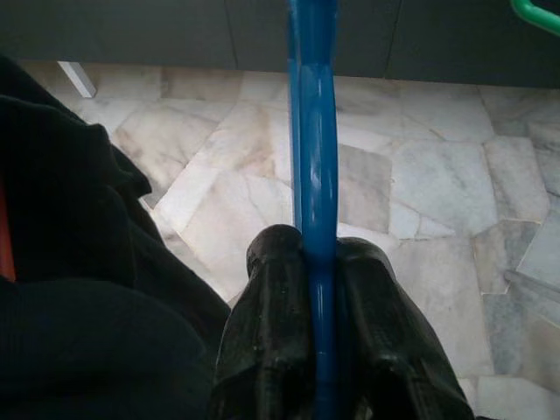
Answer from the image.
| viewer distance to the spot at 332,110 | 8.6cm. |
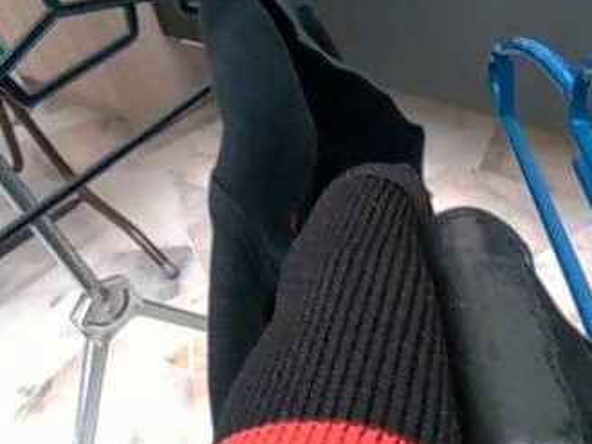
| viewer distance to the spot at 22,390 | 134.7cm. |
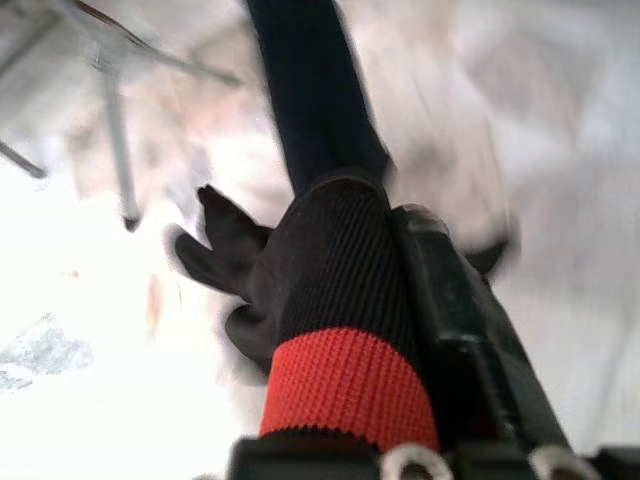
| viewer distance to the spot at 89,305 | 86.2cm. |
